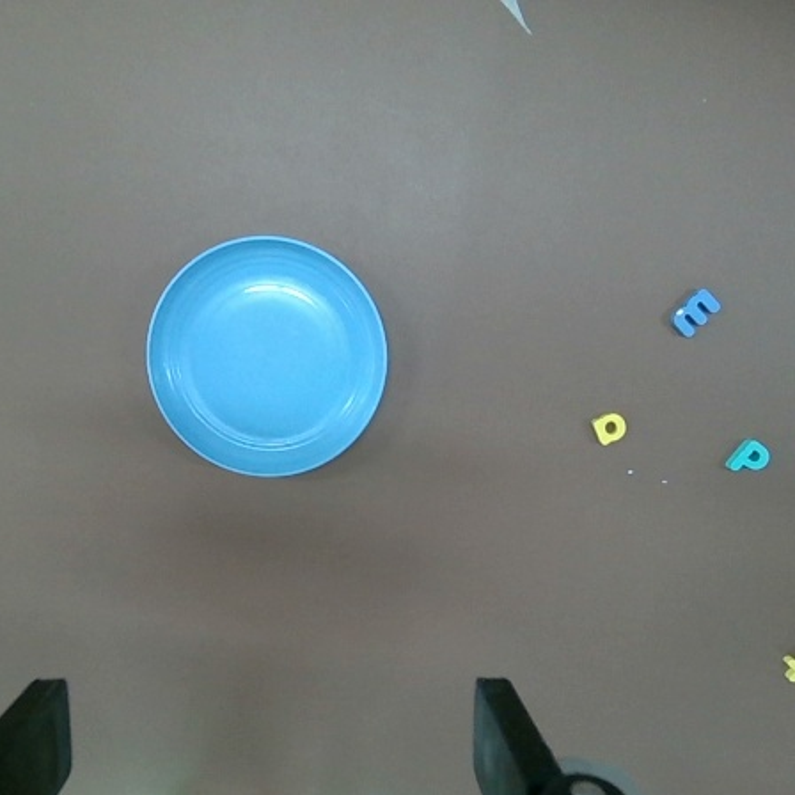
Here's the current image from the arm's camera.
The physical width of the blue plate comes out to 20 centimeters.
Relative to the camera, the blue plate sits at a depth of 58 centimeters.
